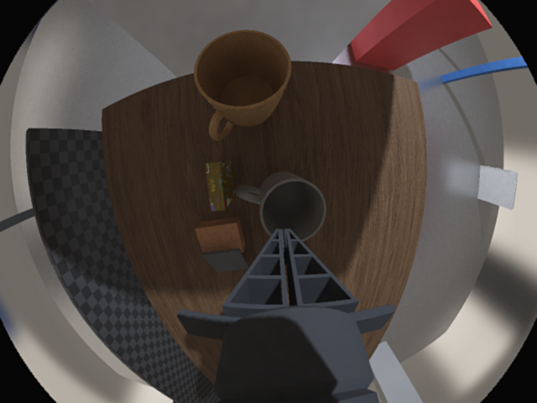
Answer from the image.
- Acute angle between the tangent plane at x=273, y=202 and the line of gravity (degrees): 90
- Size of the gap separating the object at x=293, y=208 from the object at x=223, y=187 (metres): 0.009
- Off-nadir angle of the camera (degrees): 14
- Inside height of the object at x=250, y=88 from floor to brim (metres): 0.116
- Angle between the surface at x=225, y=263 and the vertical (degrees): 58
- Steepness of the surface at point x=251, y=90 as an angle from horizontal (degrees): 0
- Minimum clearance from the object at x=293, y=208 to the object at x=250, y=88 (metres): 0.066
